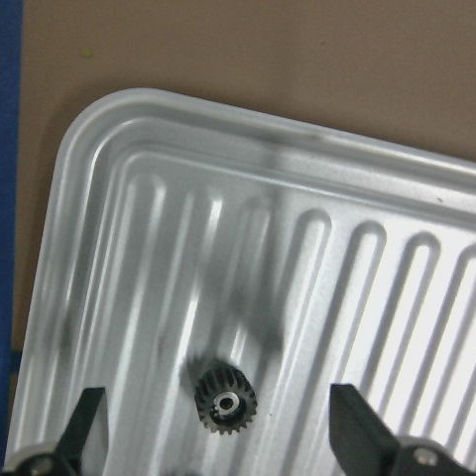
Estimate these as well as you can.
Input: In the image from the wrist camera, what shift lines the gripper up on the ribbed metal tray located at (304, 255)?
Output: Right: 3.2 centimeters, up: 5.0 centimeters
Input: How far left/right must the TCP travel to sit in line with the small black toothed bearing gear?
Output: Right: 0.4 centimeters
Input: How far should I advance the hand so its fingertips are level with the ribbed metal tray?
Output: Approximately 1.1 centimeters
